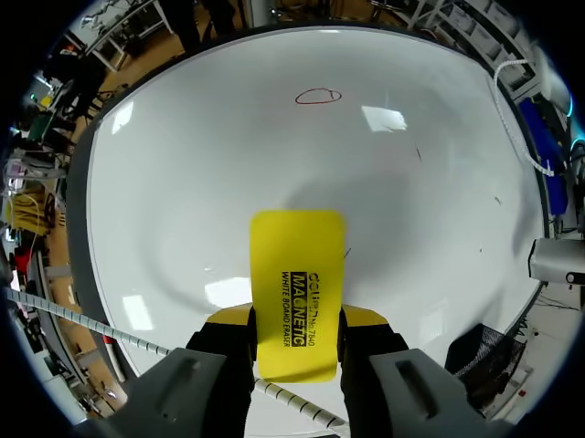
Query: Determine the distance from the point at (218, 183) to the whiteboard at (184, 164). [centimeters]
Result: About 4.7 centimeters
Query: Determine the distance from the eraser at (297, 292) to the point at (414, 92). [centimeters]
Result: About 25.3 centimeters
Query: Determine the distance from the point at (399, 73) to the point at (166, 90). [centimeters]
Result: About 30.9 centimeters
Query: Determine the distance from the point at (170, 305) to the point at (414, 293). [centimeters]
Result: About 24.6 centimeters
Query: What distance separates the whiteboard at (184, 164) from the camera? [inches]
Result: About 6.4 inches
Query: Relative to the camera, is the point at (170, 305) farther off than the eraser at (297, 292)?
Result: Yes
